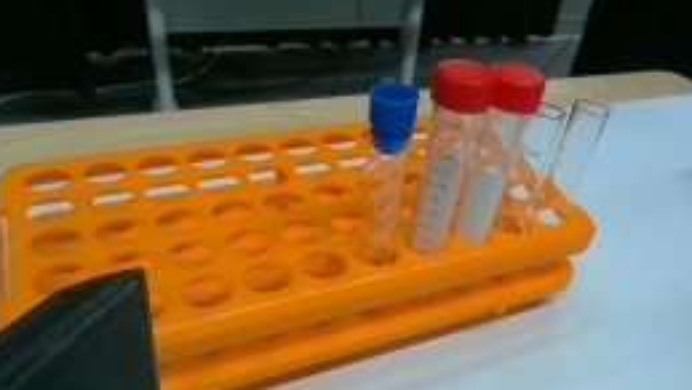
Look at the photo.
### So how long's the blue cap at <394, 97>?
2.3 centimetres

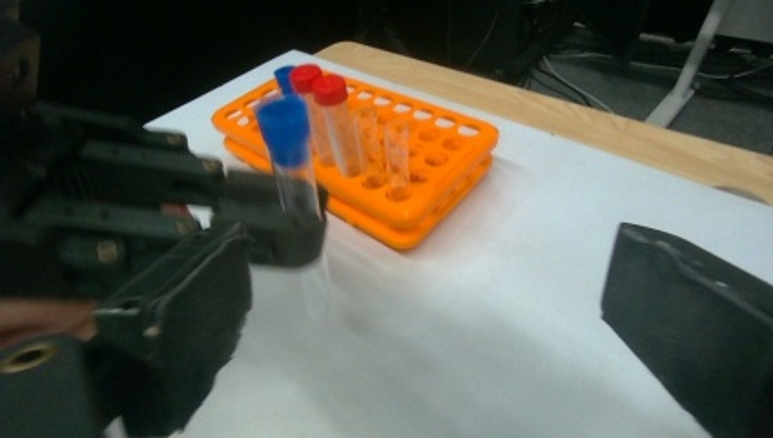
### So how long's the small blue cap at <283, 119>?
2.1 centimetres

